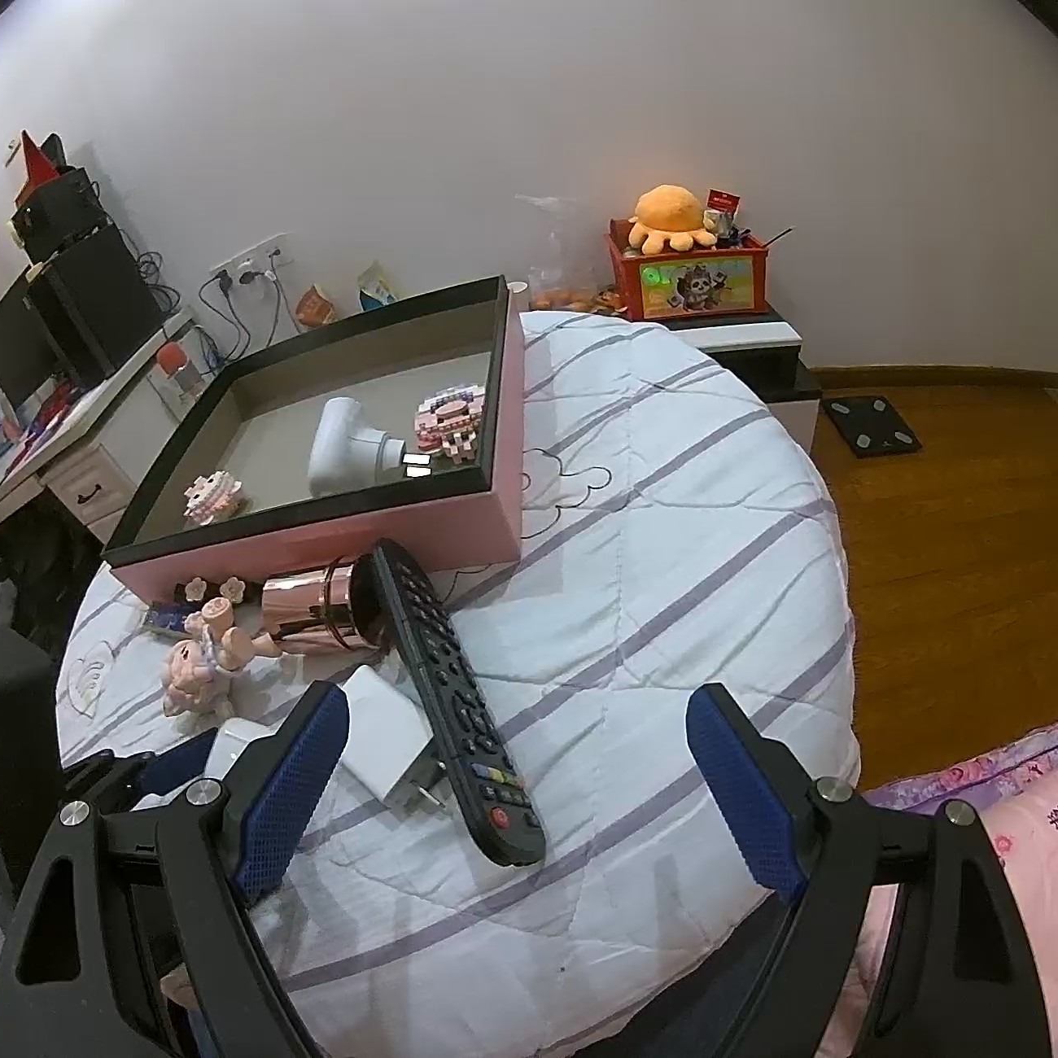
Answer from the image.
Jaw opening for the rose-gold cylinder at (309, 615)? Use a full sentence.
Answer: The physical width of the rose-gold cylinder at (309, 615) comes out to 37mm.
How far is the box at (391, 358) from me, looking through this camera? Use a full sentence.
Answer: The camera depth at the box at (391, 358) is 392mm.
For this image, determine the depth of the rose-gold cylinder at (309, 615). Use a full sentence.
Answer: The rose-gold cylinder at (309, 615) lies at roughly 209mm from the camera.
